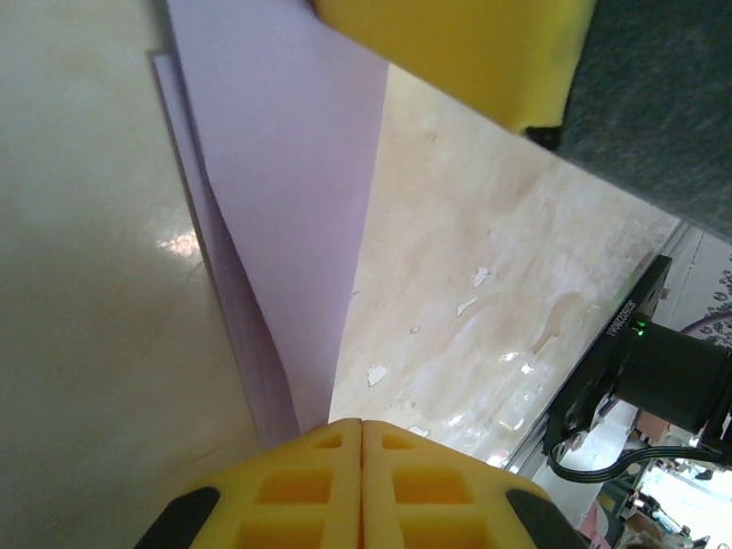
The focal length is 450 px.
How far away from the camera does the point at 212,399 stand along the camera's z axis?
3.10 inches

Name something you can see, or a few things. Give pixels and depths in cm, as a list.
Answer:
- green light [641, 332]: 31.4 cm
- sheet [287, 173]: 7.3 cm

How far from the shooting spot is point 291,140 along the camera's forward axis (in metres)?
0.071

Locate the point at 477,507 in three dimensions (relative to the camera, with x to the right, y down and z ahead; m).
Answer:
(0.016, 0.031, 0.061)

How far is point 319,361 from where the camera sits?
0.094 m

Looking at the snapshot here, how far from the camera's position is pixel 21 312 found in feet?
0.173

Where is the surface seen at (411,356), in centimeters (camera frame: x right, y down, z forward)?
(1.5, 2.2, 12.5)

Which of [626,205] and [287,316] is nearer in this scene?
[287,316]

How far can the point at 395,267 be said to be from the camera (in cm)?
10.5

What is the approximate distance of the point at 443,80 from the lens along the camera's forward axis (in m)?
0.051

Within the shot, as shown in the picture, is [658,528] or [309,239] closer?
[309,239]

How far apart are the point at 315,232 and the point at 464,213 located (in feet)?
0.170

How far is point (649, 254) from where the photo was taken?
33.5 centimetres

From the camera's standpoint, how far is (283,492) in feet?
0.240

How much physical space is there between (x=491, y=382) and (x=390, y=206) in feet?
0.366

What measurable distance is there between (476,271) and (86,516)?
110 mm

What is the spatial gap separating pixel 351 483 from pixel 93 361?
41 millimetres

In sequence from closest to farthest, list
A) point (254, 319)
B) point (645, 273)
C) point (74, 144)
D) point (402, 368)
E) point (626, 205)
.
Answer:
point (74, 144) < point (254, 319) < point (402, 368) < point (626, 205) < point (645, 273)
